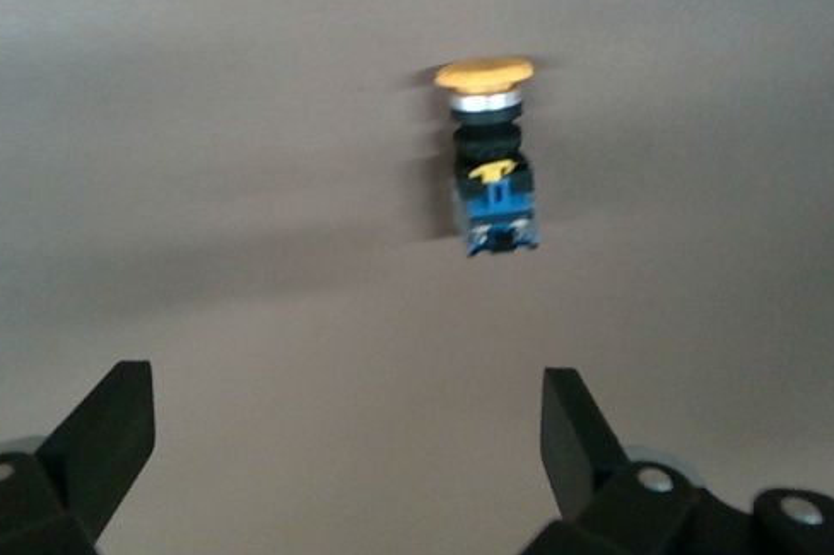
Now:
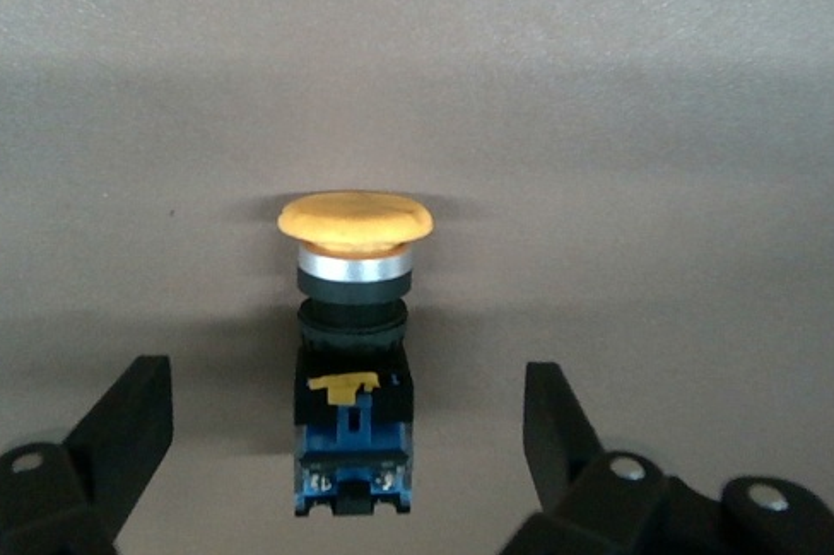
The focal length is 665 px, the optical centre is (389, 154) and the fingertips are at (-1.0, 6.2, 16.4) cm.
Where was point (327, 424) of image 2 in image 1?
[482, 198]
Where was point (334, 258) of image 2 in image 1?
[475, 96]
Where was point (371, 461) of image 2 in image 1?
[511, 219]
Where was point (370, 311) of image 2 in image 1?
[502, 127]
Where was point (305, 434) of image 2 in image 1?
[469, 206]
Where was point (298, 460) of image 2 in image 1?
[467, 223]
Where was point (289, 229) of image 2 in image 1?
[446, 82]
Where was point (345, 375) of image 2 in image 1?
[493, 163]
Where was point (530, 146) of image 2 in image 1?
[589, 14]
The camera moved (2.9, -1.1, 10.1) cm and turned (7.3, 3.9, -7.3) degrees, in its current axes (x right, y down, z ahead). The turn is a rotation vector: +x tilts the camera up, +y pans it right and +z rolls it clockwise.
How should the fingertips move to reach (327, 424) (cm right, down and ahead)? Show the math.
In image 1: (482, 198)
Lens distortion: small
With the camera's turn undone = (482, 198) rotated by (-7.3, -3.9, 7.3) degrees = (426, 292)
Shift in y = 292 - 424 = -132 px
Pixels from centre = 292 - 154 = 138 px
Depth = (focal length × move down - pixels from centre × move ahead) / shift = (665 × (-1.1) - 138 × 10.1) / (-132) = (-731.5 - 1393.8) / (-132) = -2125.3 / (-132) = 16.1 cm
Right of the camera = (x - centre x) × depth / focal length = (327 - 389) × 16.1 / 665 = -1.5 cm
Down from the camera = (y - centre y) × depth / focal length = (424 - 154) × 16.1 / 665 = 6.5 cm
From the fingertips = (right, down, depth) - fingertips = (-1.5, 6.5, 16.1) - (-1.0, 6.2, 16.4) = (-0.5, 0.3, -0.3) cm
Between the fingers? yes
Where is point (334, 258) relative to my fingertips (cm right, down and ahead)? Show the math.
In image 1: (475, 96)
Lens distortion: small
With the camera's turn undone = (475, 96) rotated by (-7.3, -3.9, 7.3) degrees = (430, 189)
Shift in x = 430 - 334 = 96 px
Pixels from centre = 430 - 389 = 41 px
Depth = (focal length × move right - pixels from centre × move ahead) / shift = (665 × 2.9 - 41 × 10.1) / 96 = (1928.5 - 414.1) / 96 = 1514.4 / 96 = 15.8 cm
Right of the camera = (x - centre x) × depth / focal length = (334 - 389) × 15.8 / 665 = -1.3 cm
Down from the camera = (y - centre y) × depth / focal length = (258 - 154) × 15.8 / 665 = 2.5 cm
From the fingertips = (right, down, depth) - fingertips = (-1.3, 2.5, 15.8) - (-1.0, 6.2, 16.4) = (-0.3, -3.7, -0.6) cm
Between the fingers? no
